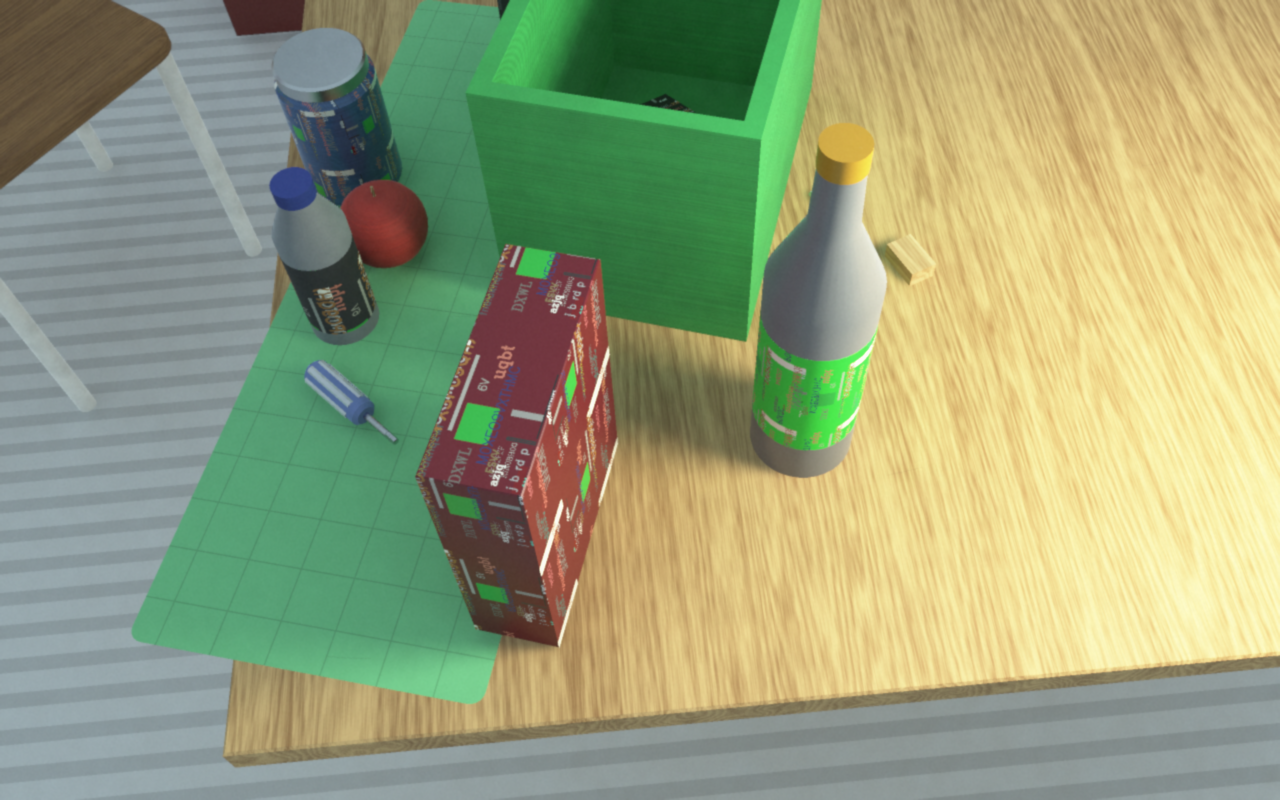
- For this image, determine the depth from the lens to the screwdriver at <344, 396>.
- Roughly 88 centimetres
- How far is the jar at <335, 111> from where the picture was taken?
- Roughly 92 centimetres
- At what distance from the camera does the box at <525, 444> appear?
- Roughly 63 centimetres
